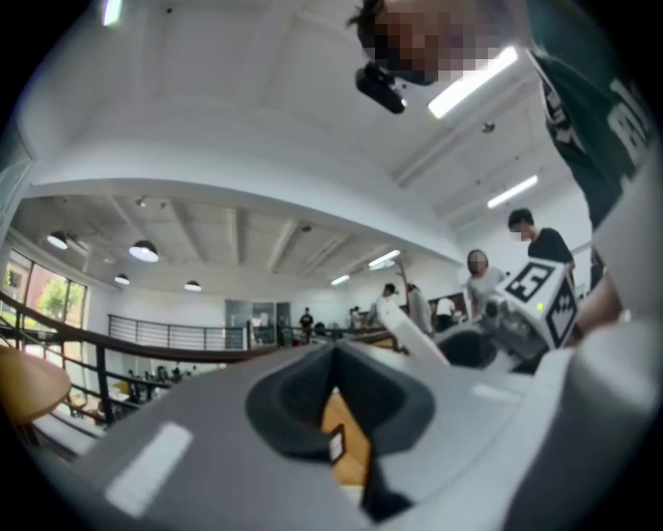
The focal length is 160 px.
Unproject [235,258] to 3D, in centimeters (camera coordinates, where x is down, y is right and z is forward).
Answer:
(-24.5, -356.6, 517.5)

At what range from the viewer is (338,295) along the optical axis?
24.852 ft

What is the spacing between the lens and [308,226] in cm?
289.9

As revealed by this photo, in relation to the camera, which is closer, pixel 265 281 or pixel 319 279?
pixel 265 281

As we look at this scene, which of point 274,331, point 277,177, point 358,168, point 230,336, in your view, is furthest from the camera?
point 274,331

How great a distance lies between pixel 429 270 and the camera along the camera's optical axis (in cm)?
503.2

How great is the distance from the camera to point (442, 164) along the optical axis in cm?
233.5

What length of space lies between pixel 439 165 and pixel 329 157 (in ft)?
7.256

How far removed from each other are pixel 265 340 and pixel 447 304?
6.612 meters

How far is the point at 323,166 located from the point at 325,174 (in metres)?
0.163

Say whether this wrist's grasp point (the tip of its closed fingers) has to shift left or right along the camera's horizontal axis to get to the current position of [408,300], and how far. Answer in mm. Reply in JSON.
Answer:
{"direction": "right", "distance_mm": 681}

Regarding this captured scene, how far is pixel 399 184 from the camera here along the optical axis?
264.2 cm

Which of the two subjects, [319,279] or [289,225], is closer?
[289,225]

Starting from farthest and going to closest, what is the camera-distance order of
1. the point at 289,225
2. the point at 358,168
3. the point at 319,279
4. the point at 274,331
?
the point at 319,279 > the point at 274,331 > the point at 289,225 > the point at 358,168

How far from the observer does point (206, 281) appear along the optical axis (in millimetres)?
5029

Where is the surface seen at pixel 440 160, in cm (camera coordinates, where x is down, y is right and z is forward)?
(-183.3, 187.2, 209.3)

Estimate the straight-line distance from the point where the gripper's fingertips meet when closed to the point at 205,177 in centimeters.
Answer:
149.3

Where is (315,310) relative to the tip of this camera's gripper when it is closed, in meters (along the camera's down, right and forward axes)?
(1.967, -0.798, 6.678)

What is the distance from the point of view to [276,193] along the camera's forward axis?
1.221m

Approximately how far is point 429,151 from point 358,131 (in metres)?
1.251

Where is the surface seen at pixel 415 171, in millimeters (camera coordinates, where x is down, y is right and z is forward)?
(-1760, 1550, 2469)

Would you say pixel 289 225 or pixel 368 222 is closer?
pixel 368 222

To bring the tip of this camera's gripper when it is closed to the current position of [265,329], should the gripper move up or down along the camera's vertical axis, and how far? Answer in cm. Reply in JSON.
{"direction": "down", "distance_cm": 264.8}

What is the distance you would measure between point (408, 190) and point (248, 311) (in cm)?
681.3

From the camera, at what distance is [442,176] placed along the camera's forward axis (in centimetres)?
260.9

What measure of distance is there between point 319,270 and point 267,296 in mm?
2464

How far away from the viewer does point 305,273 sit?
257.02 inches
